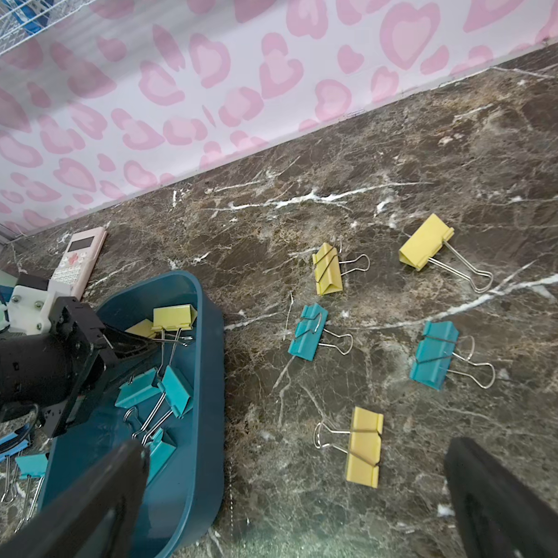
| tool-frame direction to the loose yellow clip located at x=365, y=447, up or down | down |
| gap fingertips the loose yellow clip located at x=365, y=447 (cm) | 18.0 |
